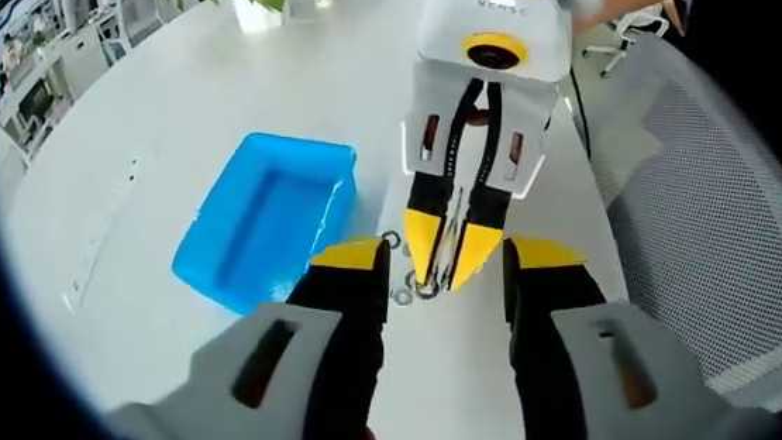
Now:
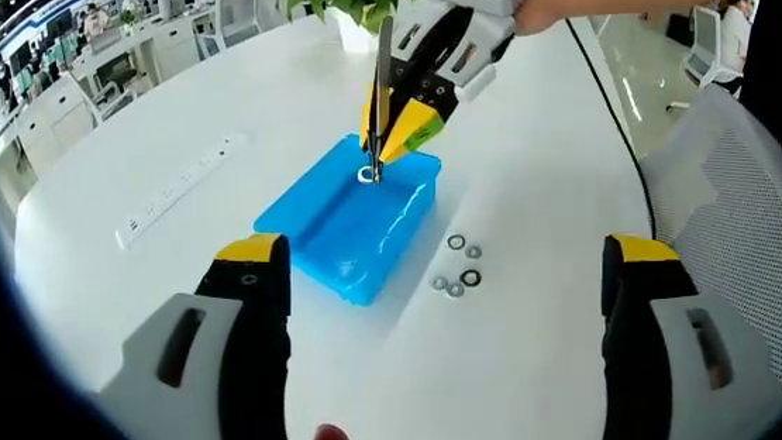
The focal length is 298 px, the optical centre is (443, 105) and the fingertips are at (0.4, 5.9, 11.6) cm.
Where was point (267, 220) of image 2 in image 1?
[186, 251]
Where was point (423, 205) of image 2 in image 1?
[345, 205]
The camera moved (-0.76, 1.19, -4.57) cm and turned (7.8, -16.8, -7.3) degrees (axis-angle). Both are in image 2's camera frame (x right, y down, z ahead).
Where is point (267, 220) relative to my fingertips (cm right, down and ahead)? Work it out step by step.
In image 1: (186, 251)
Lens distortion: too large to triangulate
Depth: about 22.5 cm
Right of the camera: about -16.3 cm
Down from the camera: about 10.6 cm
From the fingertips = (right, down, depth) - fingertips = (-16.3, 10.6, 22.5) - (0.4, 5.9, 11.6) = (-16.7, 4.7, 10.9) cm
Would the fingertips close on that exact spot? no
